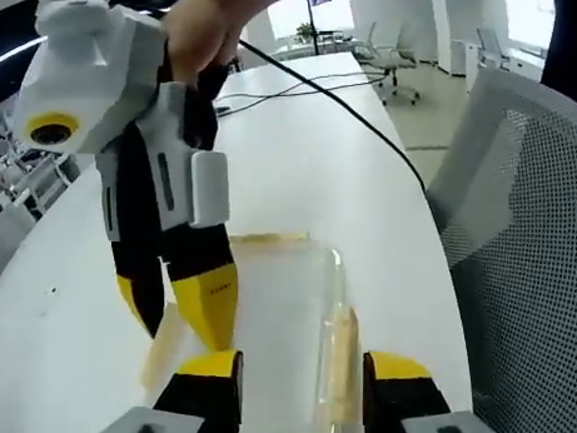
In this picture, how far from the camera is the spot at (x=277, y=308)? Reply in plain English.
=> Looks like 221 mm.
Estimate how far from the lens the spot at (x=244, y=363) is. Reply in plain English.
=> Roughly 186 mm.
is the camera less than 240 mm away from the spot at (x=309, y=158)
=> no
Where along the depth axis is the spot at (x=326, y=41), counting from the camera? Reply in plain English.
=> Its depth is about 2472 mm.
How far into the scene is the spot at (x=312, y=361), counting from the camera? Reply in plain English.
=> About 177 mm from the camera.
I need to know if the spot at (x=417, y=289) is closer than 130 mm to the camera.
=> no
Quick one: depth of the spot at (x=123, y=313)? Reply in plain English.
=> It's about 252 mm away.
